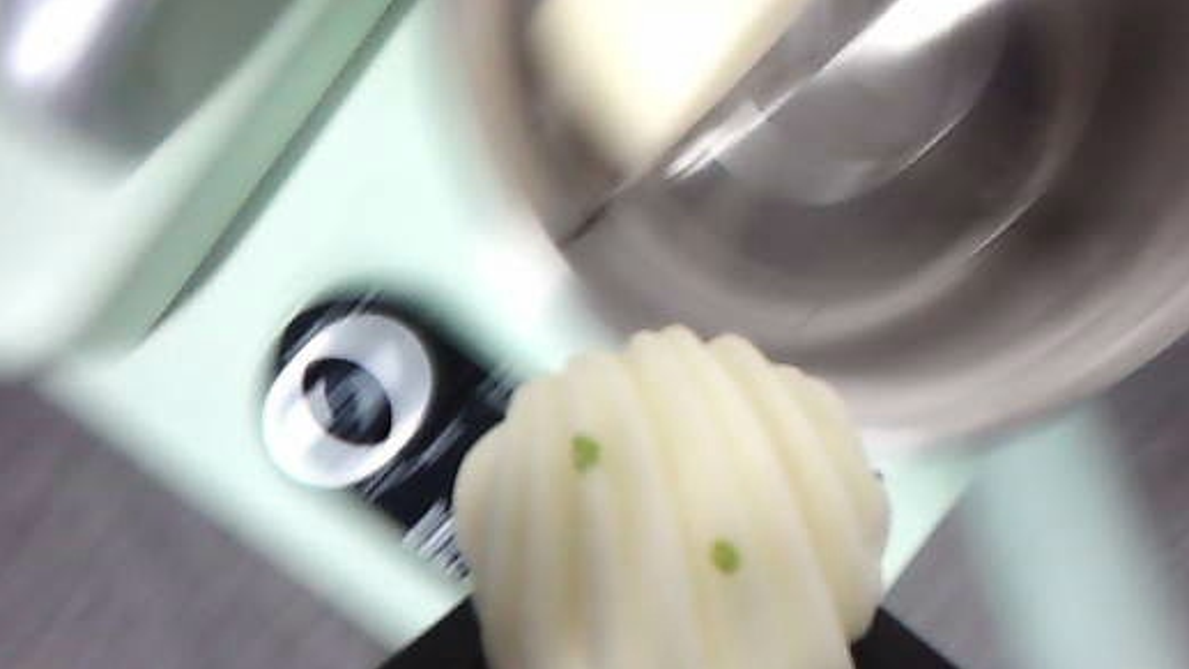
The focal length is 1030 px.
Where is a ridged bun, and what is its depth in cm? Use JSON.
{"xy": [679, 594], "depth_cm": 9.3}
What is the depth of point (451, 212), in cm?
25.3
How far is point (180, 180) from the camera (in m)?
0.221
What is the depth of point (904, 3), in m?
0.209
